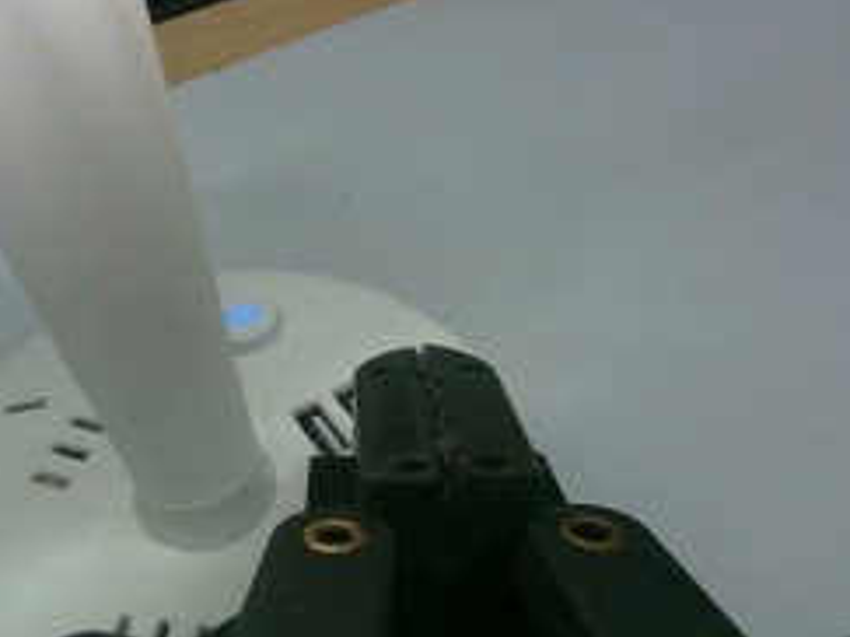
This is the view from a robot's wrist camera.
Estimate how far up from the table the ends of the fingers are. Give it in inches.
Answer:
~1.9 inches
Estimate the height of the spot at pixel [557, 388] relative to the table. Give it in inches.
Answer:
~0.0 inches
